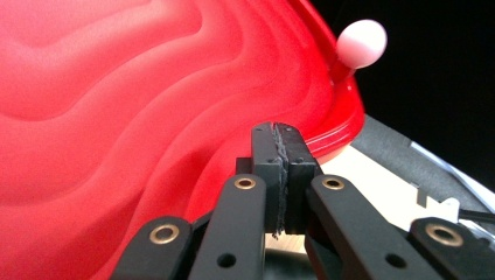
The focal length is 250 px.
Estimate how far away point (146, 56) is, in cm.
11.7
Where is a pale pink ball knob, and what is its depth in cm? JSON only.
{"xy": [361, 44], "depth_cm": 16.7}
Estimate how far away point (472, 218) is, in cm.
130.6
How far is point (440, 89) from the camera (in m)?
0.970
